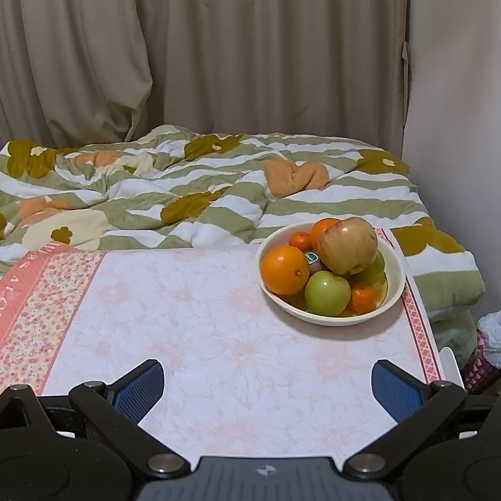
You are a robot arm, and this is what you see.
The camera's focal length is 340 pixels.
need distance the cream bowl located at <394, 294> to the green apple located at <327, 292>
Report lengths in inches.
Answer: 3.7 inches
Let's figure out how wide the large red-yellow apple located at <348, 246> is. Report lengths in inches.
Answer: 2.8 inches
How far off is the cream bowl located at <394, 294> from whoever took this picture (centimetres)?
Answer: 41.1 centimetres
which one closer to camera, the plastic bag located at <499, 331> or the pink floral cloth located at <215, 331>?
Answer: the pink floral cloth
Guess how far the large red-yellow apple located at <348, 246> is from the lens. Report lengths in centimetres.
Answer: 37.9 centimetres
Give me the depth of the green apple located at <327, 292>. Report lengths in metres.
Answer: 0.388 metres
